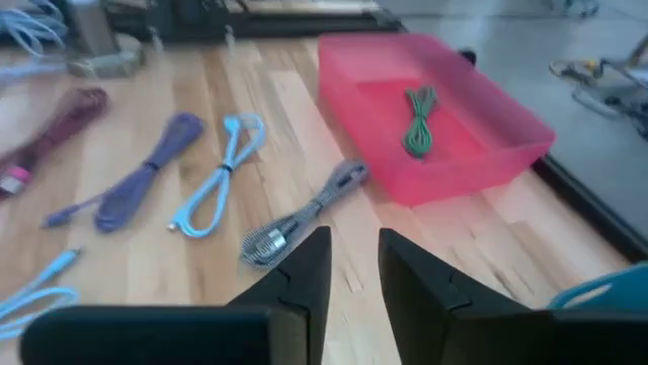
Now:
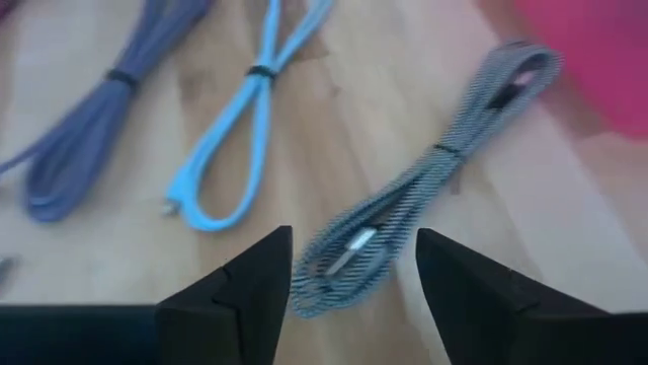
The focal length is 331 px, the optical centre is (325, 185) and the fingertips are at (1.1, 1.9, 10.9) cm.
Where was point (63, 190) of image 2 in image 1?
[119, 215]
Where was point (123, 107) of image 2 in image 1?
[150, 179]
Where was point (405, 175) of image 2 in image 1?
[292, 213]
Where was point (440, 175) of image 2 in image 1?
[309, 212]
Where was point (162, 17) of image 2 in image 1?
[172, 138]
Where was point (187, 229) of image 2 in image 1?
[182, 237]
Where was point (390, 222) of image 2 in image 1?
[286, 228]
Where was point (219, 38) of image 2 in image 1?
[202, 150]
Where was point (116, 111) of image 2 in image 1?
[147, 180]
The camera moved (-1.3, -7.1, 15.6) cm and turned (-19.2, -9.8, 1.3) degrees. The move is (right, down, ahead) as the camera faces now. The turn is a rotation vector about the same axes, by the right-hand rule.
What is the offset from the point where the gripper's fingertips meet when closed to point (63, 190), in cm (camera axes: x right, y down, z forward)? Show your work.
Match in image 1: (119, 215)
Lens distortion: small
Without the rotation = (119, 215) rotated by (19.2, 9.8, -1.3) degrees = (187, 108)
Parallax in x = 187 - 63 = 124 px
Pixels from centre = 187 - 325 = -138 px
Depth = (focal length · move right - pixels from centre · move ahead) / parallax = (331 · (-1.3) - (-138) · 15.6) / 124 = (-430.3 - (-2152.8)) / 124 = 1722.5 / 124 = 13.9 cm
Right of the camera = (x - centre x) · depth / focal length = (63 - 325) · 13.9 / 331 = -11.0 cm
Down from the camera = (y - centre y) · depth / focal length = (190 - 185) · 13.9 / 331 = 0.2 cm
From the fingertips = (right, down, depth) - fingertips = (-11.0, 0.2, 13.9) - (1.1, 1.9, 10.9) = (-12.1, -1.7, 3.0) cm
Between the fingers? no
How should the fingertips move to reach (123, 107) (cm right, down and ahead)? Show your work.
Match in image 1: (150, 179)
Lens distortion: small
Without the rotation = (150, 179) rotated by (19.2, 9.8, -1.3) degrees = (208, 71)
Parallax in x = 208 - 123 = 85 px
Pixels from centre = 208 - 325 = -117 px
Depth = (focal length · move right - pixels from centre · move ahead) / parallax = (331 · (-1.3) - (-117) · 15.6) / 85 = (-430.3 - (-1825.2)) / 85 = 1394.9 / 85 = 16.4 cm
Right of the camera = (x - centre x) · depth / focal length = (123 - 325) · 16.4 / 331 = -10.0 cm
Down from the camera = (y - centre y) · depth / focal length = (107 - 185) · 16.4 / 331 = -3.9 cm
From the fingertips = (right, down, depth) - fingertips = (-10.0, -3.9, 16.4) - (1.1, 1.9, 10.9) = (-11.1, -5.8, 5.5) cm
Between the fingers? no
